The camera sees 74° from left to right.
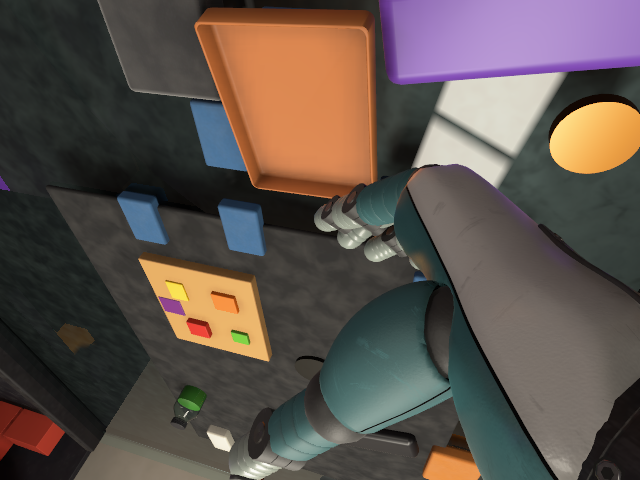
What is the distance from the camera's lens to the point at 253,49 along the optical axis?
411 millimetres

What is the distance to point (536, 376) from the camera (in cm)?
7.1

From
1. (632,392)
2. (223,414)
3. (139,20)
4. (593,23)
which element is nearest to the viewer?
(632,392)

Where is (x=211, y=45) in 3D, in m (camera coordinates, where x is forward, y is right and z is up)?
(0.406, -0.104, 0.187)

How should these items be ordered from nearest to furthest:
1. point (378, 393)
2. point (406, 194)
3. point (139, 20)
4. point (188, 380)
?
point (378, 393) → point (406, 194) → point (139, 20) → point (188, 380)

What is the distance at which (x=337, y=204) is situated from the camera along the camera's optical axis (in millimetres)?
196

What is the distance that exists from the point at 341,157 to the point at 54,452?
3.362m

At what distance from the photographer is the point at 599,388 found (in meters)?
0.064

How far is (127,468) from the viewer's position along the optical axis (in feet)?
10.488

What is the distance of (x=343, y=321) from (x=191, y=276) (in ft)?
0.913

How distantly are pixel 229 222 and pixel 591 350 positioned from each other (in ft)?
1.917

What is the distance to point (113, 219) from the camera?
2.374ft

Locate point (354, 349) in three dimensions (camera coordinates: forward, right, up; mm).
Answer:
(106, 9, -27)

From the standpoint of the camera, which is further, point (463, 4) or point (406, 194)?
point (463, 4)

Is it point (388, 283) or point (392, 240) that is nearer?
point (392, 240)

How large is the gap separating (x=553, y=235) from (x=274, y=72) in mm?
380

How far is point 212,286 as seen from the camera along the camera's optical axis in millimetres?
746

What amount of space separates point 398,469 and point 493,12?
114.8cm

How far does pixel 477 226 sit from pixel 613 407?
0.049 metres

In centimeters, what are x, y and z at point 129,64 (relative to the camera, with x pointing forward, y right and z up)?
(45.5, -20.5, 18.9)

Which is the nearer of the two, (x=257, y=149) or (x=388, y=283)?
(x=257, y=149)

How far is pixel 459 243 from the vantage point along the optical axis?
3.98 inches

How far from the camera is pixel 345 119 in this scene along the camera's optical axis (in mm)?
450
